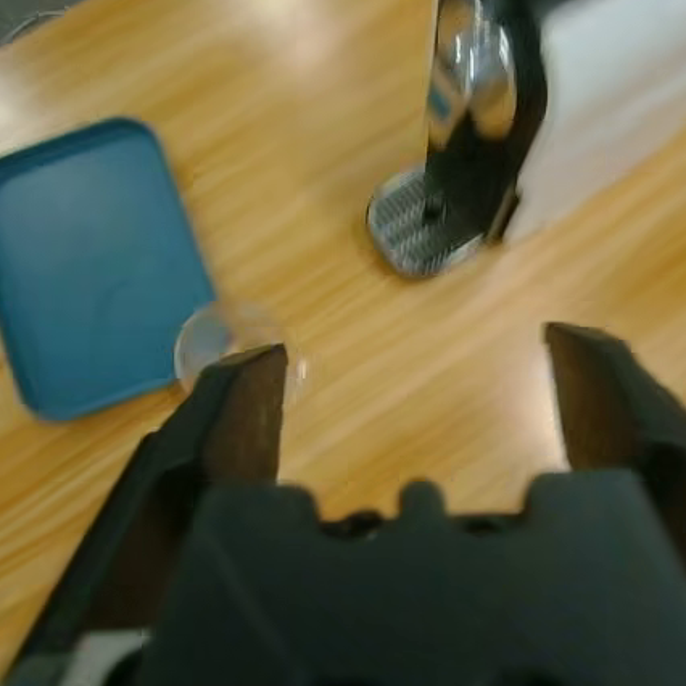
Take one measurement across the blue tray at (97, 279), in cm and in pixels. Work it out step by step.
Real size ≈ 23.0 cm
Opposite edges: (44, 141), (135, 393)
Size in the image = sqrt((135 - 44)^2 + (393 - 141)^2) = 268 px
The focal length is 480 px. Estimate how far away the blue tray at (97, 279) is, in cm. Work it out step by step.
Distance from the camera = focal length * real size / size in the image = 480 * 23.0 / 268 = 41.2 cm
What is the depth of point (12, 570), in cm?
36.7
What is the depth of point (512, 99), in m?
0.241
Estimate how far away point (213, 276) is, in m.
0.402
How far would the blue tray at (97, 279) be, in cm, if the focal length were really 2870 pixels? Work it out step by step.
Distance from the camera = focal length * real size / size in the image = 2870 * 23.0 / 268 = 246.3 cm
